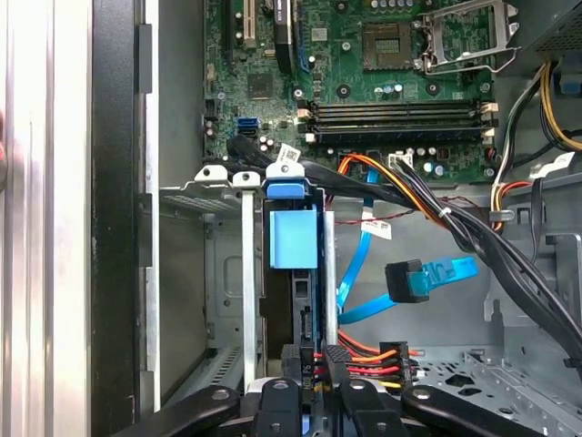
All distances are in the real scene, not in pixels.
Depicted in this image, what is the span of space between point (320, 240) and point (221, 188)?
55mm

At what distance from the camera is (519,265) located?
0.706 feet

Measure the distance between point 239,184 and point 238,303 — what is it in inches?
6.96

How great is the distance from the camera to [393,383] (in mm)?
166

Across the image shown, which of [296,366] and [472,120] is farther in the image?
[472,120]

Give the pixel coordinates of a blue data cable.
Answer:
(427,278)

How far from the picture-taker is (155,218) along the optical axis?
0.157m

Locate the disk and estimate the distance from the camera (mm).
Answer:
(302, 302), 166 mm

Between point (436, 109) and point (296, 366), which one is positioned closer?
point (296, 366)

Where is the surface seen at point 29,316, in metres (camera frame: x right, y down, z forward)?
(-0.241, 0.087, 0.331)

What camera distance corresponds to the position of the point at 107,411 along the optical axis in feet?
0.482

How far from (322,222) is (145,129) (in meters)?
0.090

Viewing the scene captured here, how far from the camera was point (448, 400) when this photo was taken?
0.104 meters

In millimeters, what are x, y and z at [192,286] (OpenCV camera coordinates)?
(-74, 49, 276)

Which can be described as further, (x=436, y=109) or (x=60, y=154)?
(x=60, y=154)

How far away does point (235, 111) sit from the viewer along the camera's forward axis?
309 mm

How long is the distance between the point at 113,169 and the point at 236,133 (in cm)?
16.8

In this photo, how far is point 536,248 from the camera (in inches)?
8.80

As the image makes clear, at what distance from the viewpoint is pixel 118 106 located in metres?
0.152
